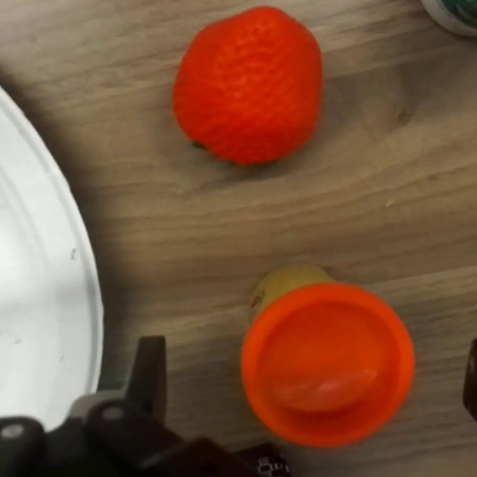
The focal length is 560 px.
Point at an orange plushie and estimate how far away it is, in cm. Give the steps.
Position in the image: (248, 85)
Edge pixels: (173, 85), (322, 85)
Apparent span = 322 - 173 = 149 px
Actual span ≈ 4.3 cm
Distance from the camera = focal length · actual span / apparent span = 560 · 4.3 / 149 = 16.2 cm
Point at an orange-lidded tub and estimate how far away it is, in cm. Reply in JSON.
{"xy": [326, 366], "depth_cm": 16.4}
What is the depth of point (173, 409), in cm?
22.9
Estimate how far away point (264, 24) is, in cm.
14.9
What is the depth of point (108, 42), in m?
0.189
